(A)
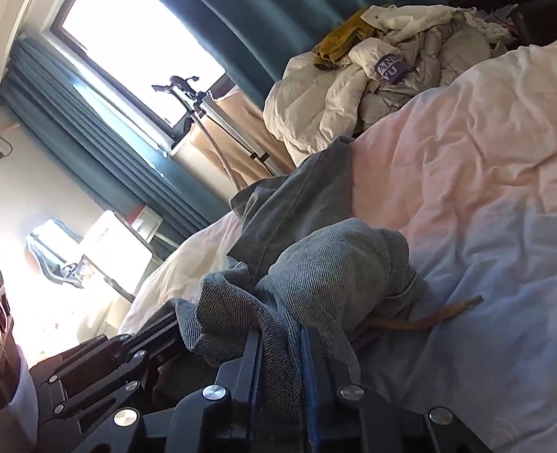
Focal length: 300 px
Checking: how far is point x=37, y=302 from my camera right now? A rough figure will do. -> 1.2 metres
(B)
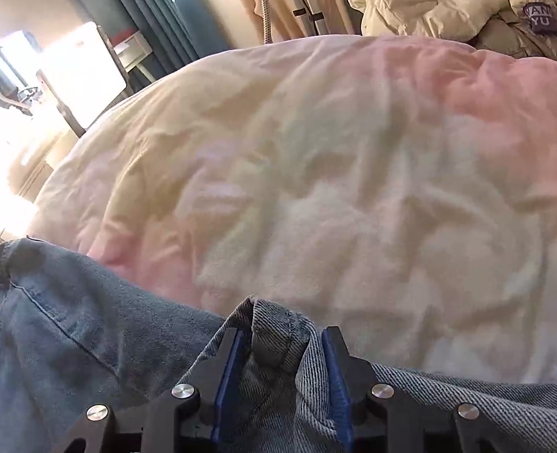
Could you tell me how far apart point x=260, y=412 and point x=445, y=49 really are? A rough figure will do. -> 0.3 metres
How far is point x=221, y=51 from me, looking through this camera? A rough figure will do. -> 1.3 metres
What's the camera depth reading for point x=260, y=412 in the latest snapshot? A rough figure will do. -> 0.1 metres
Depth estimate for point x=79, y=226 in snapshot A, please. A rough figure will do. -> 1.7 metres
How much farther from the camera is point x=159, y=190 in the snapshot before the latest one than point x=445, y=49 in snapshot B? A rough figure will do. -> 1.5 metres
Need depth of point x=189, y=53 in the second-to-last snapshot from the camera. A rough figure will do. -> 1.4 metres
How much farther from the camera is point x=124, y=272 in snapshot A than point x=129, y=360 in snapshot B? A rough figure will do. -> 1.1 metres
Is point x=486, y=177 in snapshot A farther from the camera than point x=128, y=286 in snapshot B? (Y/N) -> Y
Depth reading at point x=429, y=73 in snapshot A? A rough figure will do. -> 0.7 metres
